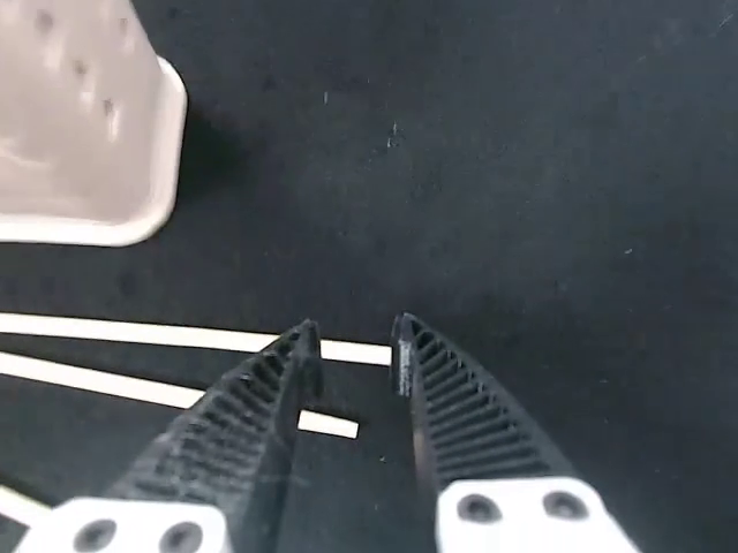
Q: how far behind pixel <208, 520>, depth-wise, is pixel <443, 151>?
A: 11.2 centimeters
Q: how far behind pixel <366, 389>, depth-wise, is pixel <672, 44>?
A: 3.1 centimeters
Q: Check whether the distance from the camera to pixel <453, 317> exceeds 7 centimeters. Reply YES or NO.
A: YES
Q: Find the distance between pixel <453, 317> and pixel <366, 389>.
A: 3.7 centimeters
Q: Estimate the camera's range to pixel <564, 60>.
A: 19.5 centimeters
